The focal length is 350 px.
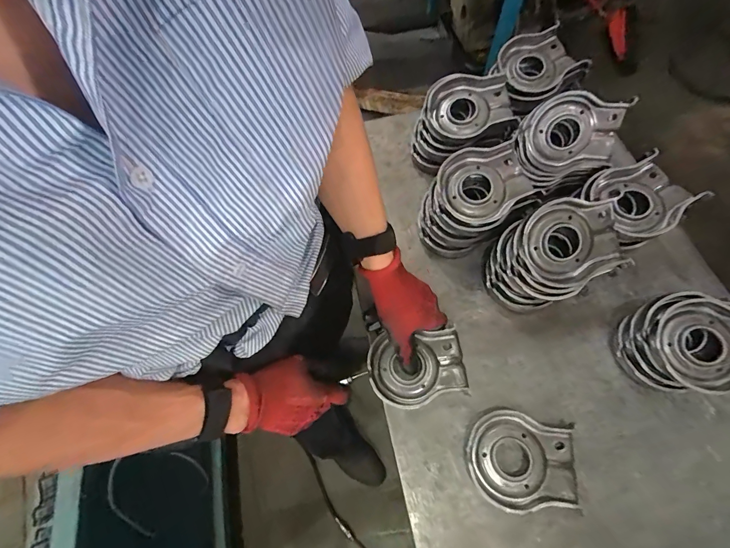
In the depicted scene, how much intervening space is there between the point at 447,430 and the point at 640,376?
0.25 metres

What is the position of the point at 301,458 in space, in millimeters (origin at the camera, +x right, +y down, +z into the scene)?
(-206, 595, 1130)

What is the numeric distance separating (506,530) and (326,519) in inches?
33.53

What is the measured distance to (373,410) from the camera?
1200 millimetres

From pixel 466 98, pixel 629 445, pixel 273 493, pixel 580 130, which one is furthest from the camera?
pixel 273 493

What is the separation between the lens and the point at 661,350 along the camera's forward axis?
418 millimetres

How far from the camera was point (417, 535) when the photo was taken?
397 millimetres

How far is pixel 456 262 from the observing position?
53.4 cm

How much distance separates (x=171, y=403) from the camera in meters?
0.33

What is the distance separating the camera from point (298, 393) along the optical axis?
1.307 feet

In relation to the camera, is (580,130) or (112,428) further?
(580,130)

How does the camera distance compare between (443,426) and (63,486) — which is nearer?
(443,426)

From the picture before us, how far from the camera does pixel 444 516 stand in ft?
1.31

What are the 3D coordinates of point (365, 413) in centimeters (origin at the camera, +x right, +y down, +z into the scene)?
(0.2, 46.9, 117.6)

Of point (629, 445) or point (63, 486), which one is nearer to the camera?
point (629, 445)

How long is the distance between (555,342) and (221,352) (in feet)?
1.46

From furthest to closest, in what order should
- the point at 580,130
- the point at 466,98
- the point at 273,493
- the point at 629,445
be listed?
the point at 273,493, the point at 466,98, the point at 580,130, the point at 629,445

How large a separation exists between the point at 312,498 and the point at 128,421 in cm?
97.5

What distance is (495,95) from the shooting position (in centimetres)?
53.2

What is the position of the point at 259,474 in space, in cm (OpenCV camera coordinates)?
(-33.4, 63.4, 110.6)

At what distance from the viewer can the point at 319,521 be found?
1060 millimetres

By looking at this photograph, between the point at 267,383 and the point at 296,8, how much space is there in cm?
34.2

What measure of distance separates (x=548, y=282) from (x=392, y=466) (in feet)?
2.93
